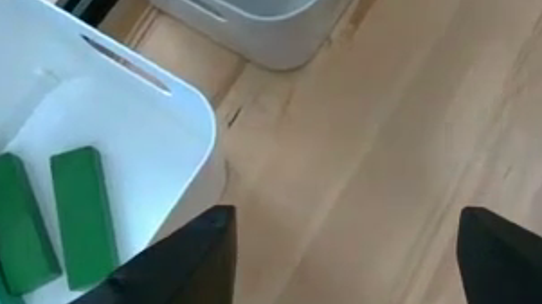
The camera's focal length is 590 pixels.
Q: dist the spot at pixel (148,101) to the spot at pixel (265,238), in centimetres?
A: 10.2
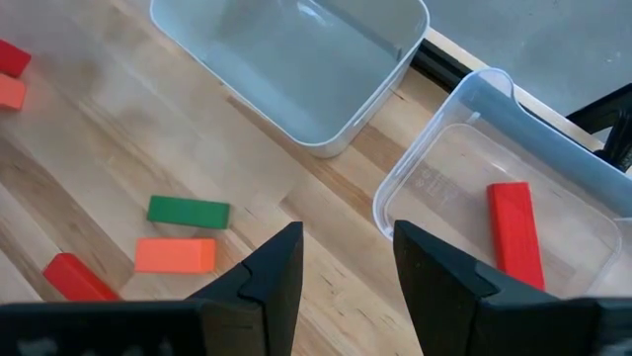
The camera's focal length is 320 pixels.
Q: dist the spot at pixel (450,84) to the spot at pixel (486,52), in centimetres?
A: 104.4
